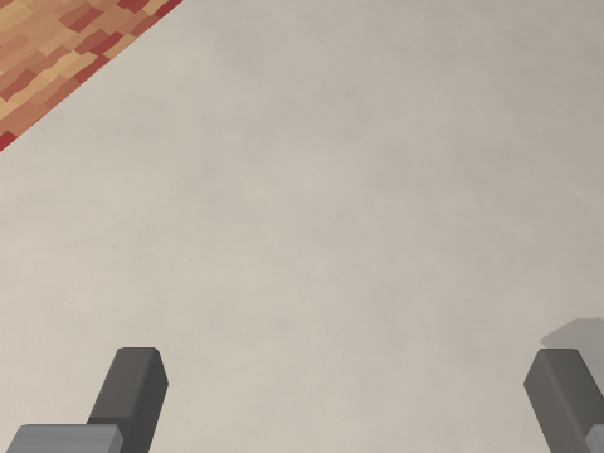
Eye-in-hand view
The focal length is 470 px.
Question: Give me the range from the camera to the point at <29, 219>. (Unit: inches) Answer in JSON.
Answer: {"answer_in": 10.5}

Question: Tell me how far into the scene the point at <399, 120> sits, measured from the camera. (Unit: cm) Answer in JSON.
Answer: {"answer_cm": 34.6}

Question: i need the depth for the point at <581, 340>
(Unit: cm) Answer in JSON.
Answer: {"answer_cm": 29.6}

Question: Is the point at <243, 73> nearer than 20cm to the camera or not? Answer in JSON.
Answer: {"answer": false}

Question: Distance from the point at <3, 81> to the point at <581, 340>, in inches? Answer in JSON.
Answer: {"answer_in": 47.1}

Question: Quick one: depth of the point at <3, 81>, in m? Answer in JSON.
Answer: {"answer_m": 1.063}

